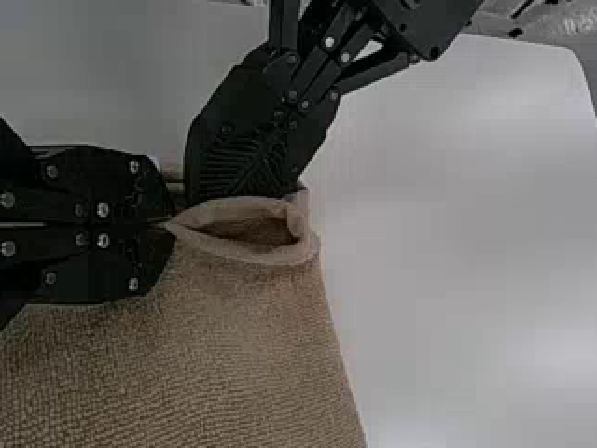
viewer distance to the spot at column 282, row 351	21 centimetres
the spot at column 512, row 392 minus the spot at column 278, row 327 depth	15 centimetres
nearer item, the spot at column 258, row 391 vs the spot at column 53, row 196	the spot at column 53, row 196
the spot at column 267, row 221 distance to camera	21 centimetres
